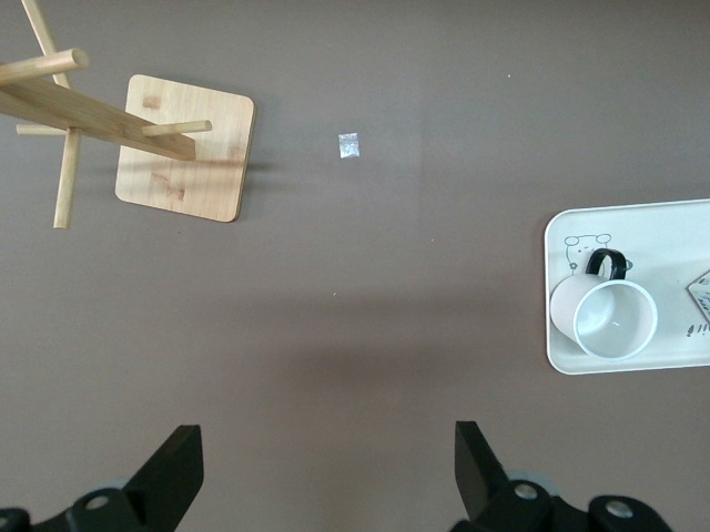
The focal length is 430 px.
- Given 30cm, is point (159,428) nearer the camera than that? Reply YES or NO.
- NO
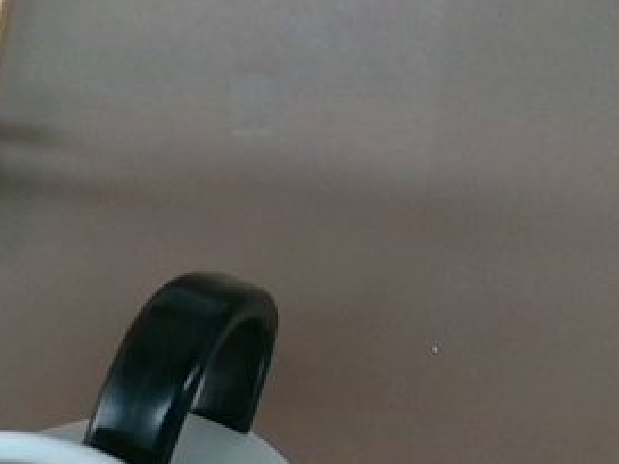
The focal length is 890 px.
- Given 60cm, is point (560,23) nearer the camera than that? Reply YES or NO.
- YES
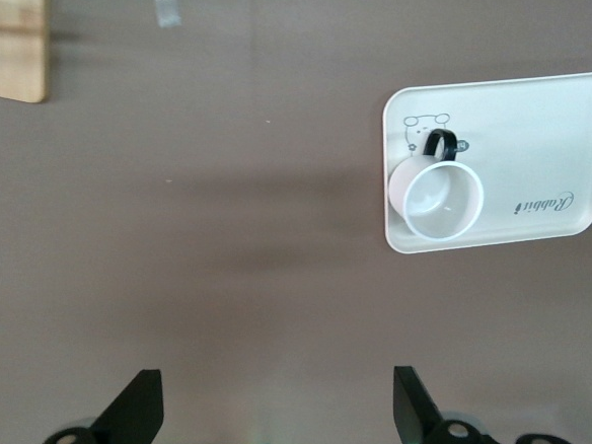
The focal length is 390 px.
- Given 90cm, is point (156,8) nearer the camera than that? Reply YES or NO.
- YES
